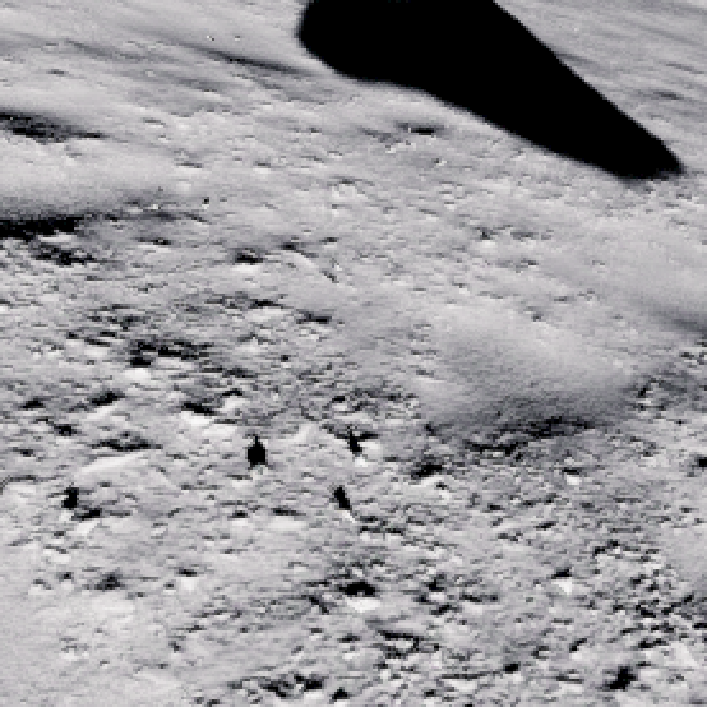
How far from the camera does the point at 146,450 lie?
8.77ft

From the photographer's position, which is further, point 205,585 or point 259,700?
point 205,585

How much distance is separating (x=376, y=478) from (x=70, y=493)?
0.88 m

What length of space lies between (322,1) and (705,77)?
5010mm

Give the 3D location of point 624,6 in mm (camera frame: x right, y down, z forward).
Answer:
(4379, -5544, 12883)

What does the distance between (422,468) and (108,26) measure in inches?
175

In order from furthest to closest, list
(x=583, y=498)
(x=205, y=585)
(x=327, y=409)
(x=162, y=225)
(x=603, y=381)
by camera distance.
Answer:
(x=162, y=225) > (x=603, y=381) > (x=327, y=409) > (x=583, y=498) > (x=205, y=585)

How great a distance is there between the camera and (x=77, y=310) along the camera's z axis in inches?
128

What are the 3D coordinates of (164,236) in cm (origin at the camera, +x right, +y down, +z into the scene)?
(-76, -49, 381)

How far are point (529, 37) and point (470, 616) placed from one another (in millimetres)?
8227

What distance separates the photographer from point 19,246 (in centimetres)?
354

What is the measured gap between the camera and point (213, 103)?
523cm

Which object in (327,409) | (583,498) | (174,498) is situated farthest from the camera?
(327,409)

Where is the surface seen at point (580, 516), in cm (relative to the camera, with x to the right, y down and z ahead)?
(78, 56, 267)

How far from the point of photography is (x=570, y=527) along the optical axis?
2.62 m

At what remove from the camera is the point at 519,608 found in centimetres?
230

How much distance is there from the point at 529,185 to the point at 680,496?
9.36 ft

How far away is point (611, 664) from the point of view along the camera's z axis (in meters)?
2.17

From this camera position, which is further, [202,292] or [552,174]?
[552,174]

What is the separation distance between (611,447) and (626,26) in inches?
404

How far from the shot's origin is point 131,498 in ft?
8.18

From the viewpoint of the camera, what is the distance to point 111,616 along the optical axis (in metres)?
2.15

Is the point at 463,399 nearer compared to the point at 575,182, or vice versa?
the point at 463,399
